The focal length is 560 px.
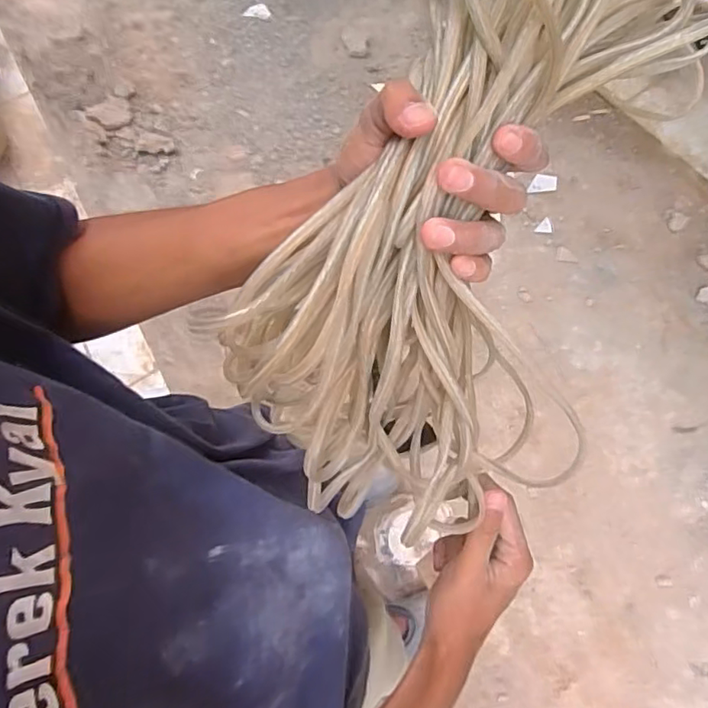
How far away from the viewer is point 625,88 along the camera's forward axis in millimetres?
1898

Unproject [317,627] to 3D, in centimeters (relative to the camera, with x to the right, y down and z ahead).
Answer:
(-2.0, 19.6, 46.3)

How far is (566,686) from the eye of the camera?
135.2cm

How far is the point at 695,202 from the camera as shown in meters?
1.684

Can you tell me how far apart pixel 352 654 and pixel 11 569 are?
35.1 centimetres

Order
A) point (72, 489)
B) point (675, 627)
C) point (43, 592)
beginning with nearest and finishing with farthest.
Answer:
point (43, 592), point (72, 489), point (675, 627)

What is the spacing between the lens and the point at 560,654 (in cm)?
137.1

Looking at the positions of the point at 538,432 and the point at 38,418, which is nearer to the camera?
the point at 38,418

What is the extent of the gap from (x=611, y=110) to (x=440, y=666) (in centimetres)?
210.0

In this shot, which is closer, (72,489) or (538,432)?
(72,489)

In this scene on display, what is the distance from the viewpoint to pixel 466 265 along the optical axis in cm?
29.2

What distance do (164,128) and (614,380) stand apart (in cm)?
193.9

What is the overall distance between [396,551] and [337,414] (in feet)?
3.729

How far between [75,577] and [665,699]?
1.489 metres

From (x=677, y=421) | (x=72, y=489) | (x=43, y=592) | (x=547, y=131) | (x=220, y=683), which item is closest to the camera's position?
(x=43, y=592)

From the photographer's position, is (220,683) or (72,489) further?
(220,683)

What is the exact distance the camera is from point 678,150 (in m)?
1.786

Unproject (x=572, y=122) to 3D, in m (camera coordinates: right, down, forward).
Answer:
(0.830, -0.878, 1.925)

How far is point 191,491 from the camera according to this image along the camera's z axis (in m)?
0.375

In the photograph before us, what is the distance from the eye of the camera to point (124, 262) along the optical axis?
0.401m

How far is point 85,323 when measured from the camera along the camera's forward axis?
429 mm

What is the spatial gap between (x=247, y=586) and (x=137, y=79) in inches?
98.69

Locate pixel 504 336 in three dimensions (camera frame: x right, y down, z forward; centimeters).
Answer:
(8.4, -1.2, 30.1)
